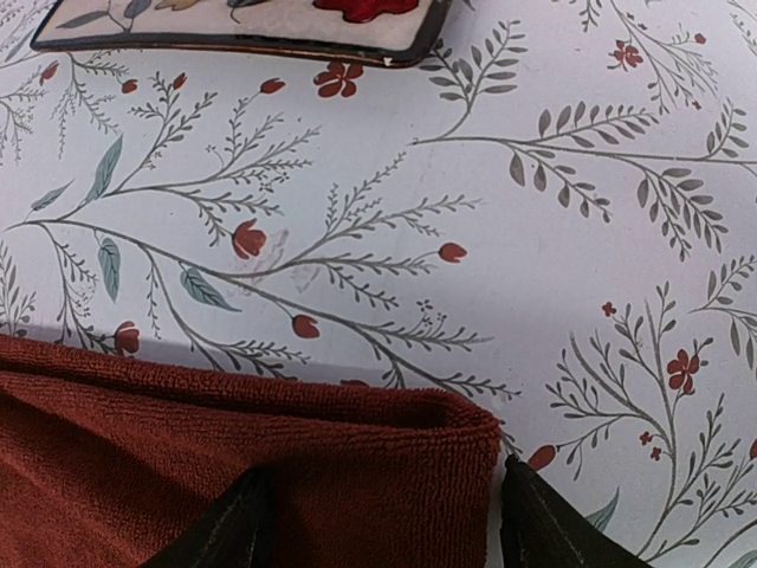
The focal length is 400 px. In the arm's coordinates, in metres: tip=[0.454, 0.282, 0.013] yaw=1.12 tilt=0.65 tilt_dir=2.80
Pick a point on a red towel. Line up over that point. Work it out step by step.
Red towel: at (120, 449)
Spot straight below the gripper: (385, 487)
Gap right in the image ≈ -0.074 m
Gap up in the image ≈ 0.006 m
Image right, in the arm's axes = (cos(yaw), sin(yaw)) = (cos(1.12), sin(1.12)) = (0.436, 0.900)
Image up, in the arm's axes = (-sin(yaw), cos(yaw)) = (-0.900, 0.436)
Move = gap right * image right + gap up * image up = -0.074 * (0.436, 0.900) + 0.006 * (-0.900, 0.436) = (-0.038, -0.064) m
Goal = tip + move = (0.454, 0.282) + (-0.038, -0.064) = (0.416, 0.218) m
Length of the move = sqrt((-0.038)^2 + (-0.064)^2) = 0.074 m
Lined up before moving (within 0.02 m)? 0.074 >= 0.02, so no
